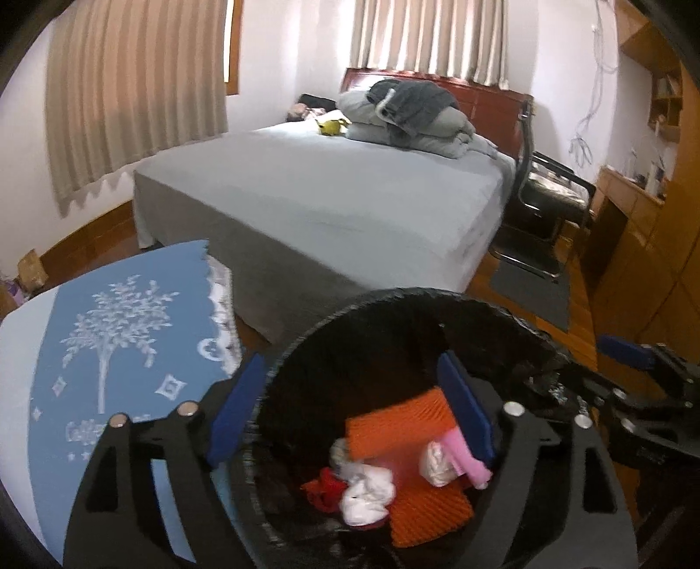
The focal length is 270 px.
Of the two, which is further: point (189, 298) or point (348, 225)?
point (348, 225)

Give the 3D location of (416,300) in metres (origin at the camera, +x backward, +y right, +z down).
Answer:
(-0.287, 0.070, 0.013)

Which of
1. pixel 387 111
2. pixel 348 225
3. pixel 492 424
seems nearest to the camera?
pixel 492 424

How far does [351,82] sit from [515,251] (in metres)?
2.18

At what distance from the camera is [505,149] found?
5.369ft

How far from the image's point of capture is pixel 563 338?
3.029 ft

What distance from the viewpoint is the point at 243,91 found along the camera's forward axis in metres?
1.83

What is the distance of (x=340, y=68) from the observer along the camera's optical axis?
2100 millimetres

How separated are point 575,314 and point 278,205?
146.8 cm

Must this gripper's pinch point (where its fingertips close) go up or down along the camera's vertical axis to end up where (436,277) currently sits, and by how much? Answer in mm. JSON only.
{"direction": "up", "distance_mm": 54}

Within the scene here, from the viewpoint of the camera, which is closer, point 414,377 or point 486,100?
point 414,377

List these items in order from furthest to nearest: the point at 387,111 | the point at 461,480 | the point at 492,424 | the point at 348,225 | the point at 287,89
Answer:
the point at 287,89 > the point at 387,111 > the point at 348,225 > the point at 461,480 > the point at 492,424

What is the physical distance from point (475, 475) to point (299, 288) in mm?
471

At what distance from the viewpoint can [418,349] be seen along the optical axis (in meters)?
0.31

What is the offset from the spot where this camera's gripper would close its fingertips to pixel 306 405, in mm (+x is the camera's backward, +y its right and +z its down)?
(-104, -43, 76)

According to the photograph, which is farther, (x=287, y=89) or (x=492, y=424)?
(x=287, y=89)

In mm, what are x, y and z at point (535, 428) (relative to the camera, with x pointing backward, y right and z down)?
(-61, 57, 44)

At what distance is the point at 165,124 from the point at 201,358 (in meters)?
2.10

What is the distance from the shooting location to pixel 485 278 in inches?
47.68

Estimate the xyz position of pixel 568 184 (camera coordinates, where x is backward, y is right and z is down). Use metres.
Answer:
(-1.264, 1.451, -0.696)

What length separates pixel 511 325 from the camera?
26.7cm

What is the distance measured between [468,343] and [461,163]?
3.766ft

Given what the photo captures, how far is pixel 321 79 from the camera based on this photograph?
2.27m

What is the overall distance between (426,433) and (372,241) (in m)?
0.34

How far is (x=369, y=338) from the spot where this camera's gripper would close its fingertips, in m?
0.15

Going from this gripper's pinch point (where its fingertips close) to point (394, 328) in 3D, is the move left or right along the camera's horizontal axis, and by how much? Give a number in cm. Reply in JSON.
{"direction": "right", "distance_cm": 4.7}

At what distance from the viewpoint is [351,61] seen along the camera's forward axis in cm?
192.8
